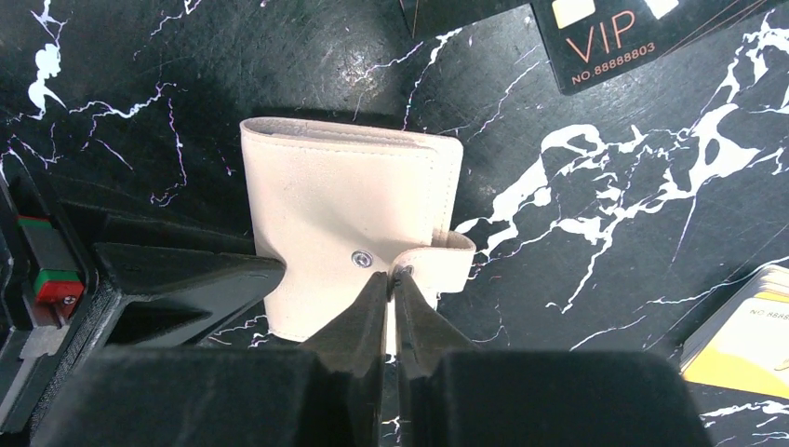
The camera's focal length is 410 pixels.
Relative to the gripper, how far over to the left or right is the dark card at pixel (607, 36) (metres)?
Estimate: 0.069 m to the right.

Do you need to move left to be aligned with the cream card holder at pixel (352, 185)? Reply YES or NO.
YES.

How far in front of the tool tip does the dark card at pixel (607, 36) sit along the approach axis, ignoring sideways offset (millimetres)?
Approx. 45 mm.

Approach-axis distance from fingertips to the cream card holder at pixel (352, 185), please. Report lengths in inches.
0.9 in from the fingertips.

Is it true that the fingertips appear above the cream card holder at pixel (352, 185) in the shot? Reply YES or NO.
NO.

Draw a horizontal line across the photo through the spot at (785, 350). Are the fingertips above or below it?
The fingertips appear above the spot at (785, 350) in the photo.

